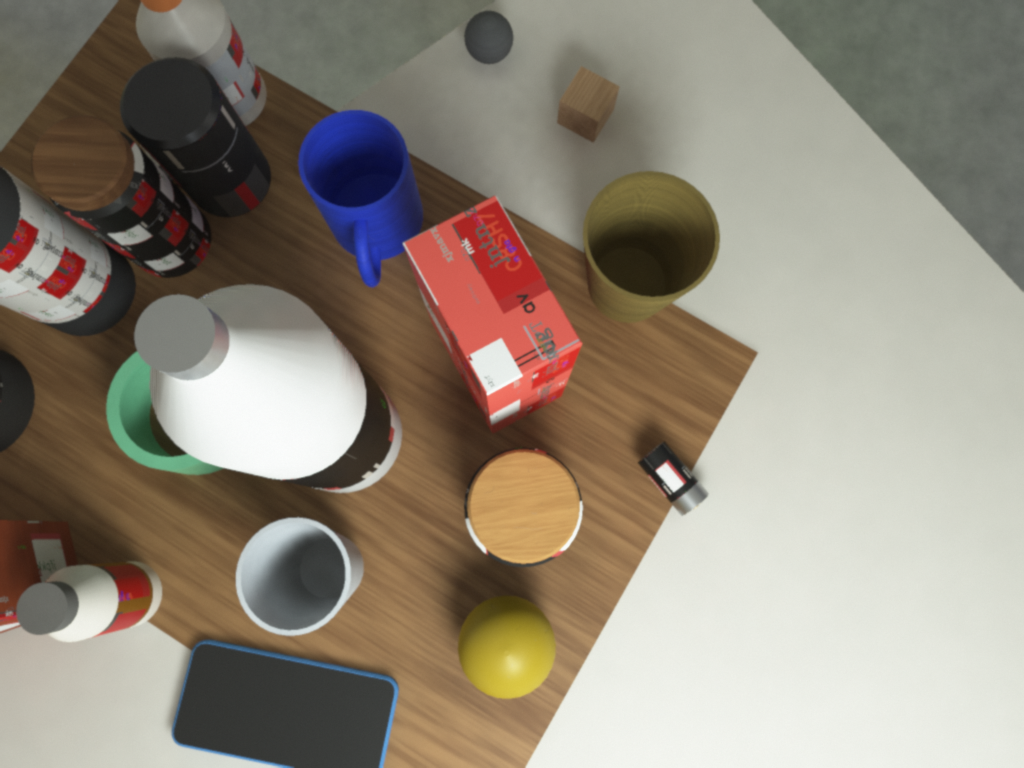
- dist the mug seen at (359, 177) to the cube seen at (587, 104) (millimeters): 189
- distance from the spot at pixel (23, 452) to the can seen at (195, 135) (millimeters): 280
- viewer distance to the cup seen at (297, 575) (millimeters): 574
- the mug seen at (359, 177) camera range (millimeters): 637
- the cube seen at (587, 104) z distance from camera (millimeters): 618
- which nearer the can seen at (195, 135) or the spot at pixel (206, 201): can seen at (195, 135)
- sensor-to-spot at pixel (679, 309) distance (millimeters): 622
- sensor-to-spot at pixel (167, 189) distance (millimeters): 544
